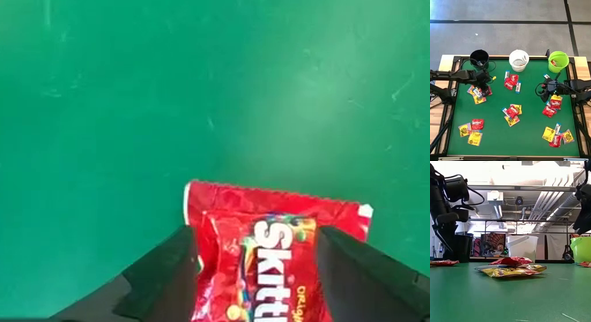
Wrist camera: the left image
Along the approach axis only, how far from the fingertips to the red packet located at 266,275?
Roughly 2.0 cm.
